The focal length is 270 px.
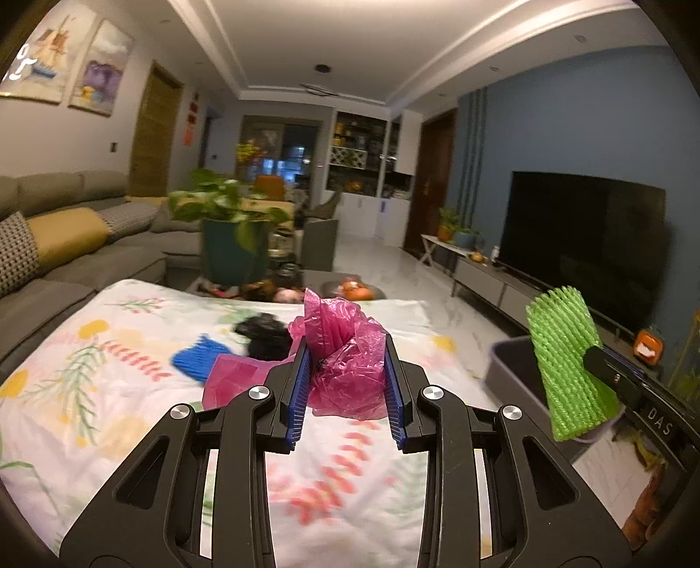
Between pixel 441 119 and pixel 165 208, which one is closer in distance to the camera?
pixel 165 208

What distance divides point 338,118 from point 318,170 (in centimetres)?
107.6

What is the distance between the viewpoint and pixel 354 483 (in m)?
0.175

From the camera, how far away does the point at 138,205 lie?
1564mm

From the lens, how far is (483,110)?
7.572 feet

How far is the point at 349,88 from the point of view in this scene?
3588 mm

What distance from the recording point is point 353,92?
376.9 centimetres

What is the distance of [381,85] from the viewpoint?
130.54 inches

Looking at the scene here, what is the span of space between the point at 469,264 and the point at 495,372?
1.995 m

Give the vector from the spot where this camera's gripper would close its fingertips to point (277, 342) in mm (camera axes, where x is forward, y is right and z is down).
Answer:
(169, -80, 38)

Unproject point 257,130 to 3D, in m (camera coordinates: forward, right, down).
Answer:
(4.211, -1.653, -2.759)

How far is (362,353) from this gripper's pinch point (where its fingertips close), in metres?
0.027

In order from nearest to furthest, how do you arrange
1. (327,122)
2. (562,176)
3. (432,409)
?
(432,409) < (562,176) < (327,122)

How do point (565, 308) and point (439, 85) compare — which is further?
point (439, 85)

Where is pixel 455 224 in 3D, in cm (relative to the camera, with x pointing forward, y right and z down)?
(268.7, 117.8, -59.4)

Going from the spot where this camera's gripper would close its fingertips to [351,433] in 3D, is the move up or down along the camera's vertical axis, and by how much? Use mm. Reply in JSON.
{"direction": "down", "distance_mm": 112}

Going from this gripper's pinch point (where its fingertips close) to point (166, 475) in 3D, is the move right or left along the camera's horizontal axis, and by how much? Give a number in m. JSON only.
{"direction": "left", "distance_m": 0.042}

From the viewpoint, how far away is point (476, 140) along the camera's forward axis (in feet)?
8.289

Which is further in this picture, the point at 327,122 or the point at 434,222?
the point at 327,122

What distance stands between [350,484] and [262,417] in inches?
6.63

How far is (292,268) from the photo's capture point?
94.1 centimetres

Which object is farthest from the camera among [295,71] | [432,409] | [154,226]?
[295,71]

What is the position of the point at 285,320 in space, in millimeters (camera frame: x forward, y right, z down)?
(440, -103, 68)

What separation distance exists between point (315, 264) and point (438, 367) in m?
1.856

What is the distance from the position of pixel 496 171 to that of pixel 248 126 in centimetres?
422.0

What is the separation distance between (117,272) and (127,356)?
100.2cm

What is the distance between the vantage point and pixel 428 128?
370.1 centimetres
